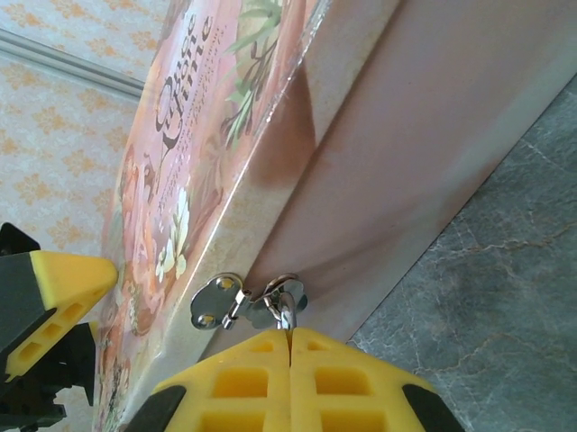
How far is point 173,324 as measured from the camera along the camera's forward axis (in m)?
0.10

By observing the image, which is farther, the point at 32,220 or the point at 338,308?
the point at 32,220

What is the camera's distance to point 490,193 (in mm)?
118

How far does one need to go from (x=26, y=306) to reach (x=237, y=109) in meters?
0.15

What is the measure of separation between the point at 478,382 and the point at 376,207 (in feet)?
0.22

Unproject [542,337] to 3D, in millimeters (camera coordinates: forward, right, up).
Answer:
(99, 71, -36)

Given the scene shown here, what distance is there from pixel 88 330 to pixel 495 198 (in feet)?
0.94

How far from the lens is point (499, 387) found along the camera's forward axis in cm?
10.6

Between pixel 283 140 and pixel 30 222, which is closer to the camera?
pixel 283 140

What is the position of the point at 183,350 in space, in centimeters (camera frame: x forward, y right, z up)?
(10.6, -3.3, -4.2)

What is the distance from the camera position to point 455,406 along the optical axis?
11.5cm

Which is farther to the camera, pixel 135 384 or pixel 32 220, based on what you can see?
pixel 32 220

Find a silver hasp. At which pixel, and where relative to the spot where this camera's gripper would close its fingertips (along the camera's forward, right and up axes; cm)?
(216, 302), offset (0.1, -2.1, 1.1)

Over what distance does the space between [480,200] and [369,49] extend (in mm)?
79

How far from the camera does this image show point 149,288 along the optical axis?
5.03 inches

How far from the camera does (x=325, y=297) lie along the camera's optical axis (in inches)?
4.65

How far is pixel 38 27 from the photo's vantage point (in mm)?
630

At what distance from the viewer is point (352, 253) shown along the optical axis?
0.348 ft
